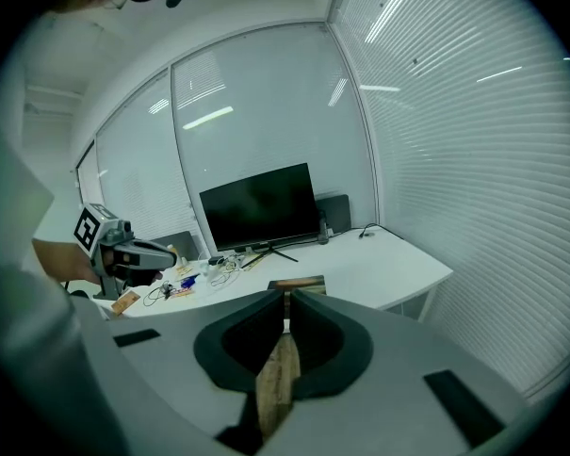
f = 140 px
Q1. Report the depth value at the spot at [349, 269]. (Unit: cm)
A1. It's about 55.3 centimeters away.

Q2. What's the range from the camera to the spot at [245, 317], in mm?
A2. About 68 millimeters from the camera.

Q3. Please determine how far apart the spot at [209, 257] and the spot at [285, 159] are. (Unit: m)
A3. Straight line: 0.873 meters.

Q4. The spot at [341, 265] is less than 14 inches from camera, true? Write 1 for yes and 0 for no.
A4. 0

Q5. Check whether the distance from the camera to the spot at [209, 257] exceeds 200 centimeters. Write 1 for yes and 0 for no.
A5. 0

